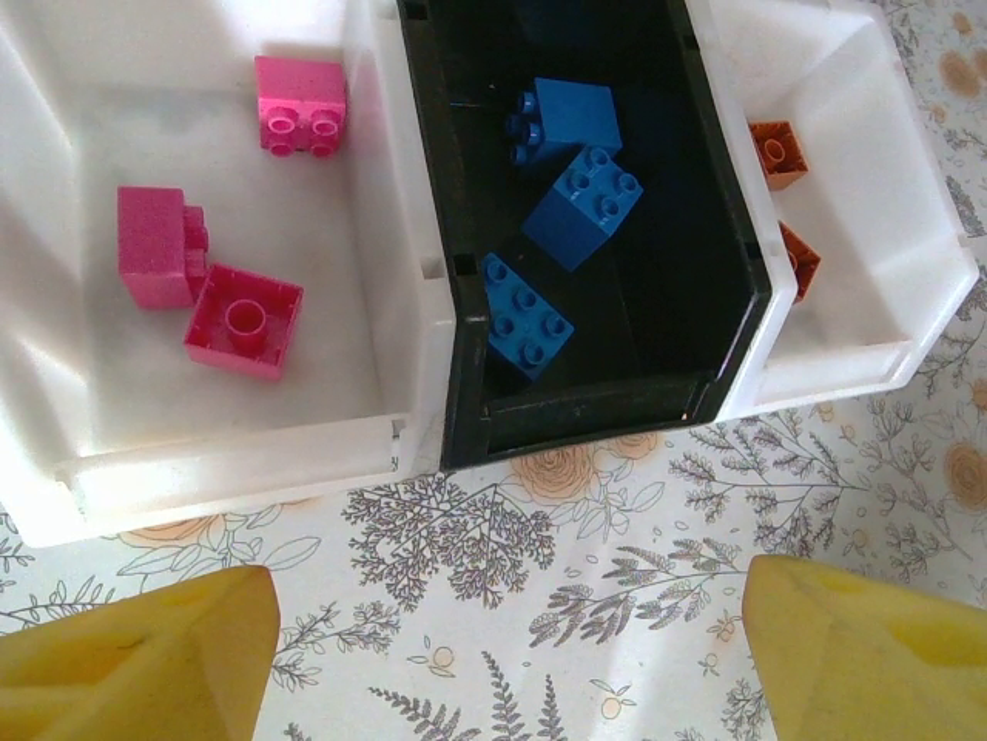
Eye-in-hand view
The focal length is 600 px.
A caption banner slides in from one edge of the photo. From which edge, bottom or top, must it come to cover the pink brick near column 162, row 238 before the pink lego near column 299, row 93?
bottom
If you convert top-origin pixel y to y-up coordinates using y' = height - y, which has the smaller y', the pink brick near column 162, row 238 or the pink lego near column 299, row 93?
the pink brick
